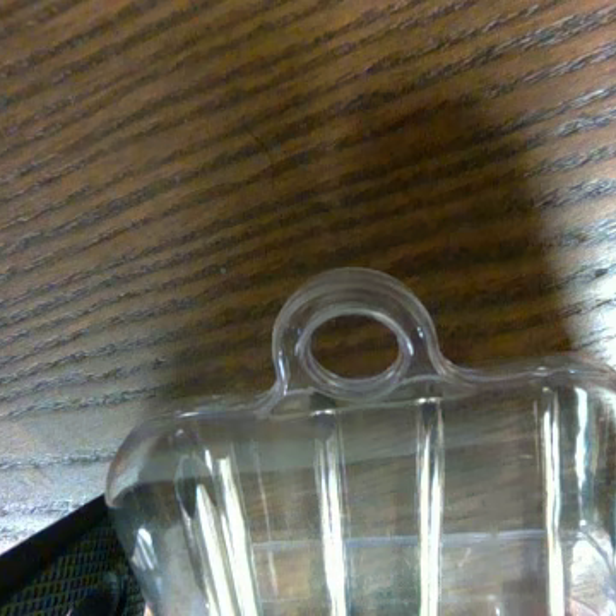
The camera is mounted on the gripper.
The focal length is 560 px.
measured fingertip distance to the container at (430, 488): 1.0 inches
